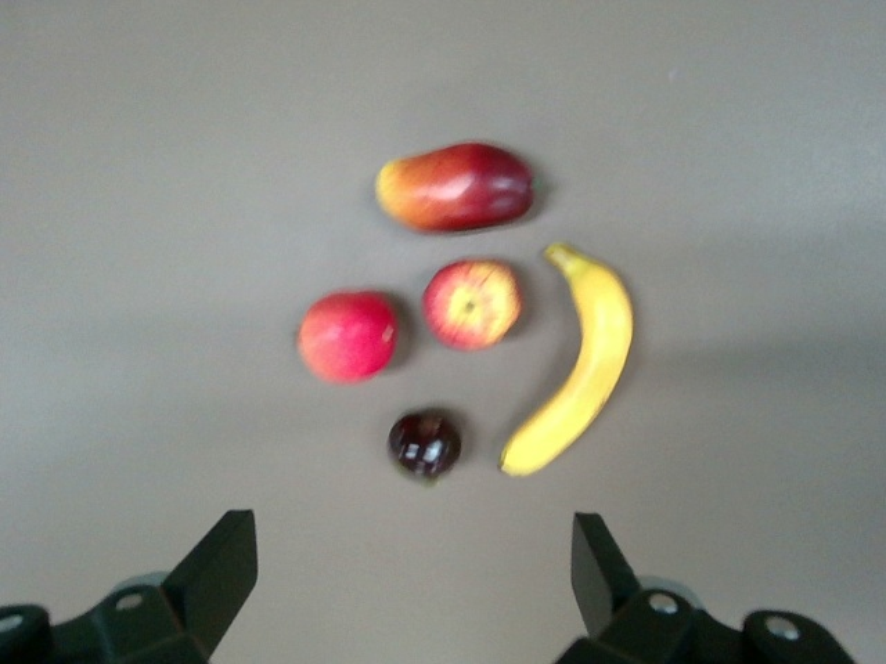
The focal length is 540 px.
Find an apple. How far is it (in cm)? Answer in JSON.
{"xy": [472, 300], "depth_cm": 39.1}
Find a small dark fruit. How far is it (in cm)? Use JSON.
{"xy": [422, 441], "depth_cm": 43.3}
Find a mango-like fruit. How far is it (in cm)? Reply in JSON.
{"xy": [463, 186], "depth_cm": 38.5}
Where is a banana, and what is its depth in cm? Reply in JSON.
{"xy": [561, 421], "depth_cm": 41.9}
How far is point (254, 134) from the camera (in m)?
0.474
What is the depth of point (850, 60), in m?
0.370
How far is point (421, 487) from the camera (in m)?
0.498
